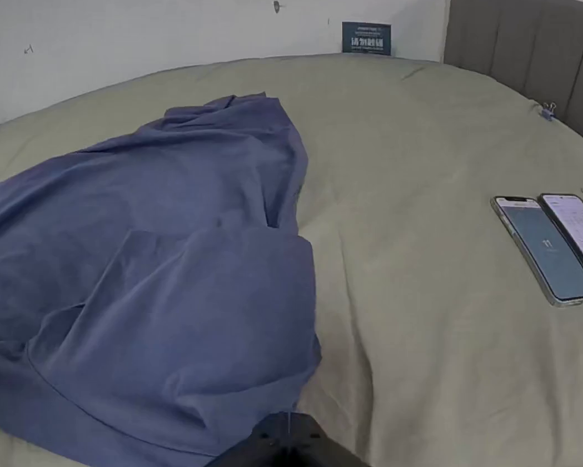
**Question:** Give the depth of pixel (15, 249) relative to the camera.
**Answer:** approximately 240 mm

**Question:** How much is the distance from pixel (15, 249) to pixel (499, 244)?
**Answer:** approximately 475 mm

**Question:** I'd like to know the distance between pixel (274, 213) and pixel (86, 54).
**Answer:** approximately 1183 mm

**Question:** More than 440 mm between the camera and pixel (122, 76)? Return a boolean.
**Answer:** true

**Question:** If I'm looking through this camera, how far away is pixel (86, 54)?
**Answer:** approximately 913 mm

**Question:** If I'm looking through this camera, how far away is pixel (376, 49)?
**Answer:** approximately 1016 mm

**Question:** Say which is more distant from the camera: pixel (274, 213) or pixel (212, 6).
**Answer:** pixel (212, 6)

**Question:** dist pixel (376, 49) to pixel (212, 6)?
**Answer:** approximately 590 mm

